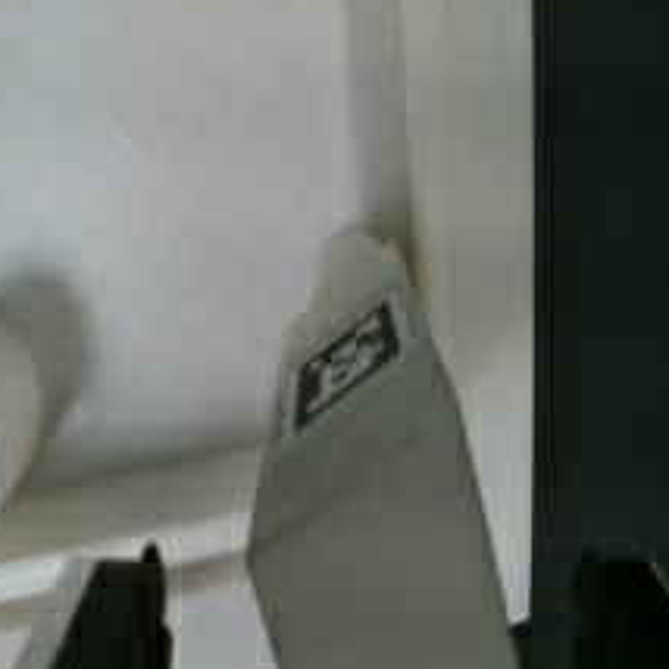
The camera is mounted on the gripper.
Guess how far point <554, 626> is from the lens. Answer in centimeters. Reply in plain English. The camera is separated from point <554, 626> by 17.8 centimeters.
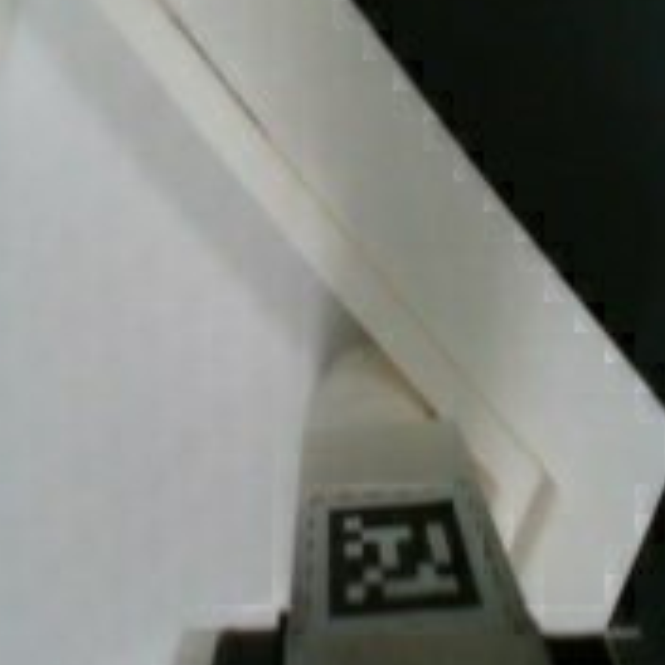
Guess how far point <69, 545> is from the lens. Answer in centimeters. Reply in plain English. The camera is separated from point <69, 545> by 15.2 centimeters.
